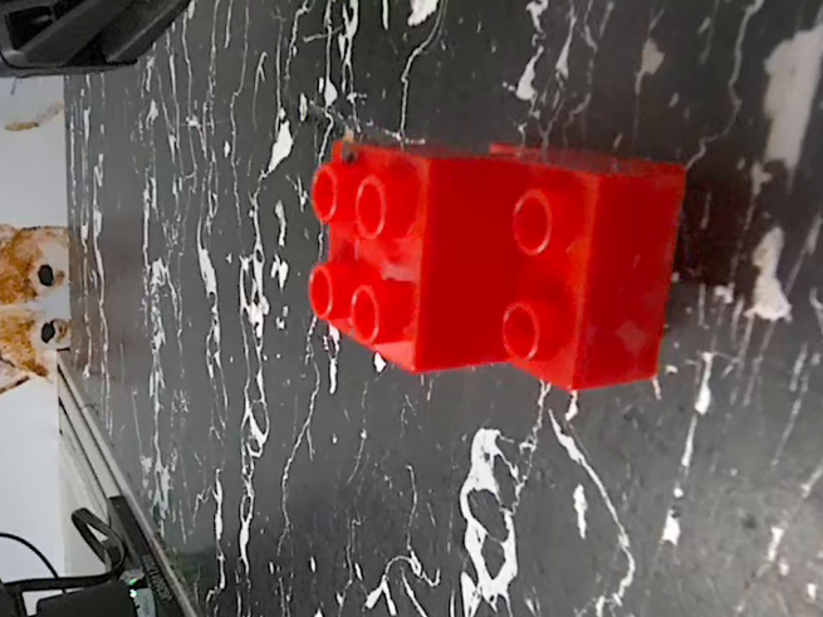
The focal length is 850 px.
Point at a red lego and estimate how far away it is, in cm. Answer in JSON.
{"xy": [505, 253], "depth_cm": 13.4}
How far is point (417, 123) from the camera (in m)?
0.230
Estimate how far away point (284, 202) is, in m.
0.309
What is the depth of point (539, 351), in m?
0.131
